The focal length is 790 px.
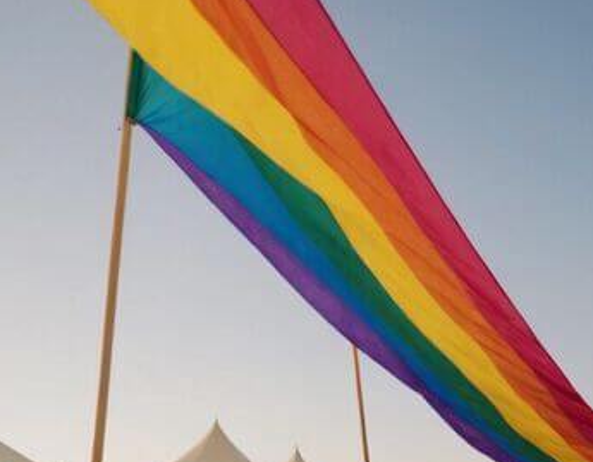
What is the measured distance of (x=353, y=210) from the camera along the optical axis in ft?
15.0

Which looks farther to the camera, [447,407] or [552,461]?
[552,461]

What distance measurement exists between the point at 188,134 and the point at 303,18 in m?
1.57

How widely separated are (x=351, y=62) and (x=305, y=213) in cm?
194

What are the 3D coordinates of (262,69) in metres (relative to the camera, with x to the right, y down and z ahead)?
(-0.15, -0.73, 3.52)

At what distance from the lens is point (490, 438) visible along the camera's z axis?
9451 mm

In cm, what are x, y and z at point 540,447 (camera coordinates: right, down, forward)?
(282, 249, 943)

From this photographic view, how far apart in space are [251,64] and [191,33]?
1.10ft

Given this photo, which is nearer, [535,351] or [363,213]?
[363,213]

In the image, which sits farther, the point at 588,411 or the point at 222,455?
the point at 222,455

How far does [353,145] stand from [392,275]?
1950 mm

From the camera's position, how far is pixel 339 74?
3.80 metres

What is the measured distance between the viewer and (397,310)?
21.3ft

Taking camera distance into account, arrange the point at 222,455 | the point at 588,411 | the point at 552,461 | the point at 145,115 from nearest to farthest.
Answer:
1. the point at 145,115
2. the point at 588,411
3. the point at 552,461
4. the point at 222,455

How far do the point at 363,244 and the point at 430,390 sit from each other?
3060 millimetres

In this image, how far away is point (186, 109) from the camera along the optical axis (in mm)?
4598

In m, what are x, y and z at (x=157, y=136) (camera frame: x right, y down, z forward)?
(-0.86, -0.58, 4.84)

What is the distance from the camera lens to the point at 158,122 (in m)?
4.58

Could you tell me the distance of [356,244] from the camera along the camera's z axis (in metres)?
5.72

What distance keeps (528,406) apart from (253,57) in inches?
218

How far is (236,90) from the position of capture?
352 cm

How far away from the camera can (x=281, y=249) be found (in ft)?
20.8

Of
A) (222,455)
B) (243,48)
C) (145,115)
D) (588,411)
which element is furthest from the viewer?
(222,455)
